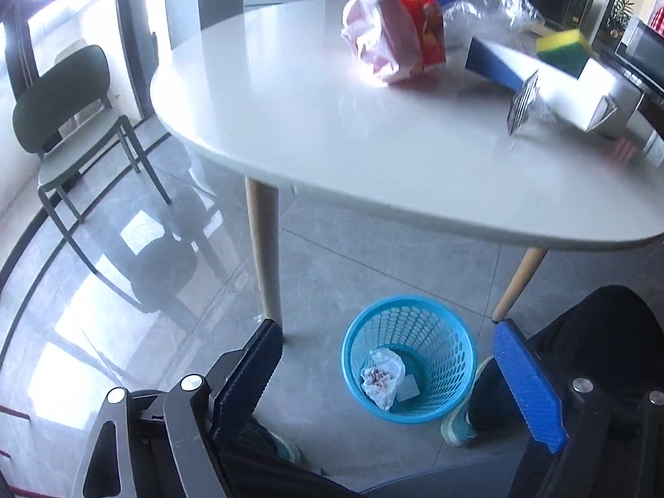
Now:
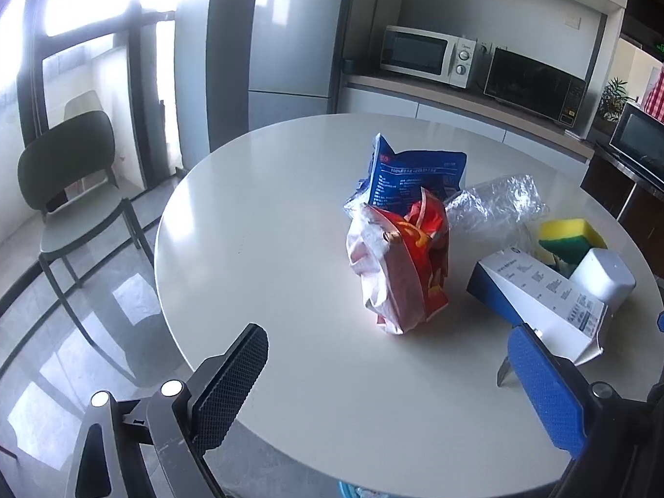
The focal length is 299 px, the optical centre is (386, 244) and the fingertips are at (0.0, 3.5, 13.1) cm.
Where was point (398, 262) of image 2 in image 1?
[392, 11]
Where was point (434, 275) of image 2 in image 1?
[428, 26]
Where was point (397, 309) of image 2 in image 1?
[392, 43]
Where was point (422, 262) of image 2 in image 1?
[416, 10]
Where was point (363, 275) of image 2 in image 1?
[359, 36]
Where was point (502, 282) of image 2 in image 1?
[498, 49]
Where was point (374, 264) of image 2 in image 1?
[369, 20]
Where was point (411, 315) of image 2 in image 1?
[407, 55]
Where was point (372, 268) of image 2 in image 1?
[368, 25]
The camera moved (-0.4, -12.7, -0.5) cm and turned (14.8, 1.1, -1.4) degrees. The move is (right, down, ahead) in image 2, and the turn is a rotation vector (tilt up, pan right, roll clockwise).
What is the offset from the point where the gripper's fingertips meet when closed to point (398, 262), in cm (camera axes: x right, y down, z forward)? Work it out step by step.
In image 1: (392, 11)
Lens distortion: too large to triangulate
Depth by eye ≈ 20.0 cm
Right of the camera = (x − centre x) × depth ÷ focal length = (398 − 386) × 20.0 ÷ 299 = 0.8 cm
Down from the camera = (y − centre y) × depth ÷ focal length = (262 − 244) × 20.0 ÷ 299 = 1.2 cm
From the fingertips = (right, down, depth) − fingertips = (0.8, 1.2, 20.0) − (0.0, 3.5, 13.1) = (0.8, -2.3, 6.9) cm
Would the fingertips close on that exact spot? no
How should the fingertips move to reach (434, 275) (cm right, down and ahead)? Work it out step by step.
In image 1: (428, 26)
Lens distortion: too large to triangulate
Depth by eye ≈ 22.0 cm
Right of the camera = (x − centre x) × depth ÷ focal length = (434 − 386) × 22.0 ÷ 299 = 3.5 cm
Down from the camera = (y − centre y) × depth ÷ focal length = (275 − 244) × 22.0 ÷ 299 = 2.3 cm
From the fingertips = (right, down, depth) − fingertips = (3.5, 2.3, 22.0) − (0.0, 3.5, 13.1) = (3.5, -1.2, 8.9) cm
Would the fingertips close on that exact spot? no
